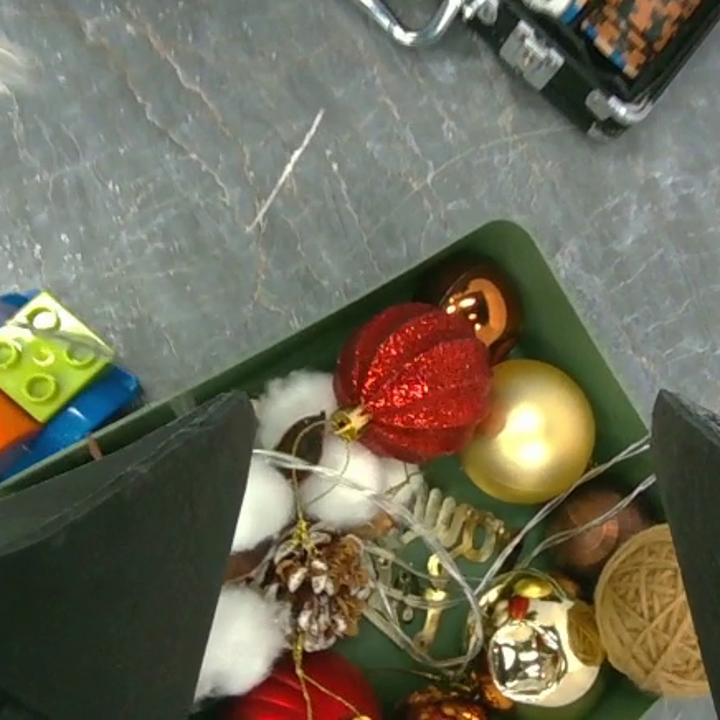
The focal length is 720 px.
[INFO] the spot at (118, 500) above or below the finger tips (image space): below
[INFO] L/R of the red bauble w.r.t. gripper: left
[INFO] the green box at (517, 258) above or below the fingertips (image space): above
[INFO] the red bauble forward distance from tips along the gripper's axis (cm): 5.3
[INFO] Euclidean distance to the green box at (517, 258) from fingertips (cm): 14.8
